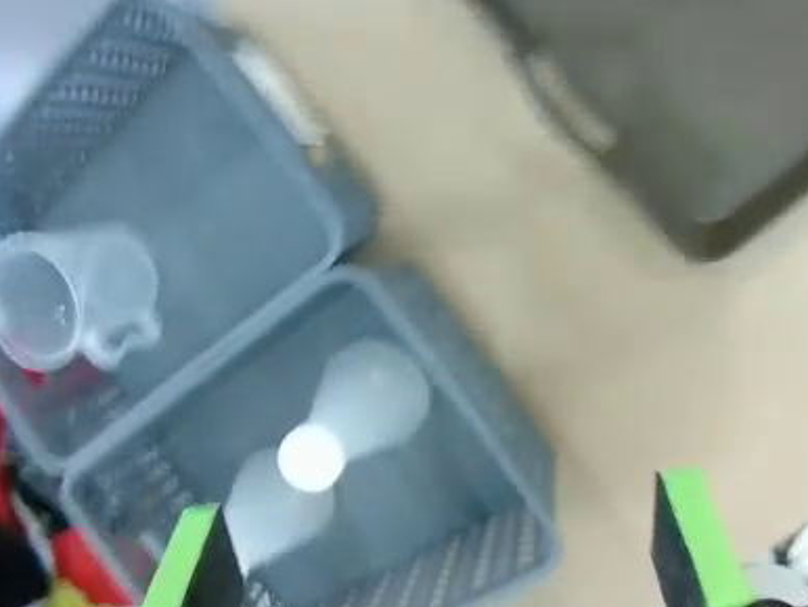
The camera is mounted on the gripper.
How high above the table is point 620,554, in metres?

0.000 m

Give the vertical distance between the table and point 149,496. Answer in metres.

0.055 m

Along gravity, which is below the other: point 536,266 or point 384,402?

point 536,266

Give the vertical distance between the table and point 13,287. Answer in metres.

0.105 m

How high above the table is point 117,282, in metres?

0.068 m

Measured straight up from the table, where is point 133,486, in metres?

0.063 m

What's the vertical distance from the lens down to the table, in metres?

0.529 m

